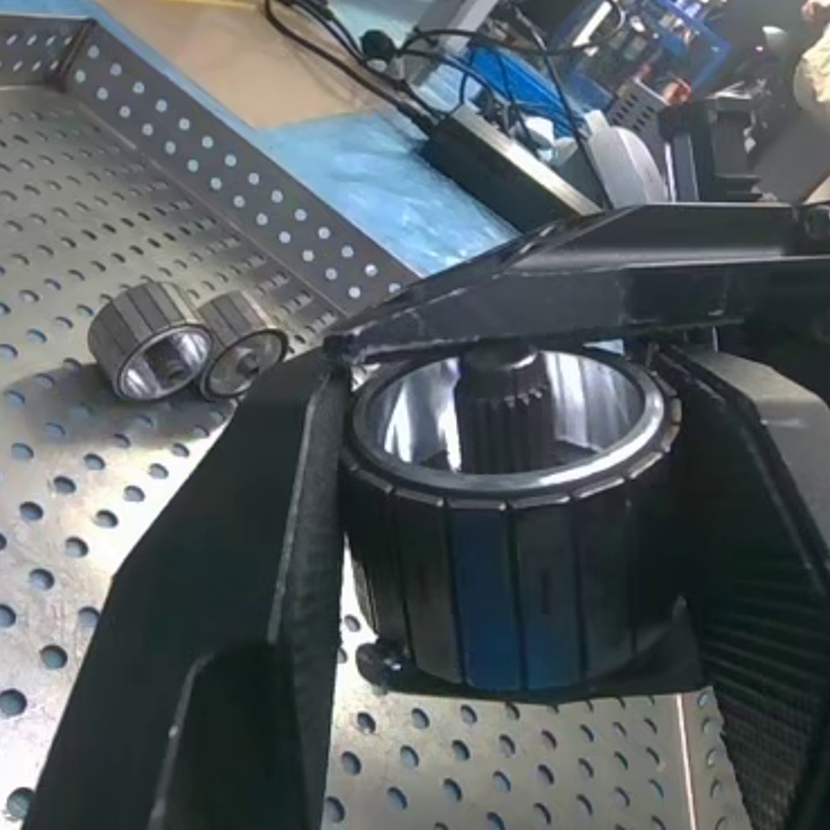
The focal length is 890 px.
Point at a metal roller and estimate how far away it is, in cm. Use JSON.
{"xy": [507, 504], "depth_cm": 7.5}
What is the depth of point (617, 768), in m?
0.275
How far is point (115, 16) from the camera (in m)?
0.549
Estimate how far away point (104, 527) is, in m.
0.230
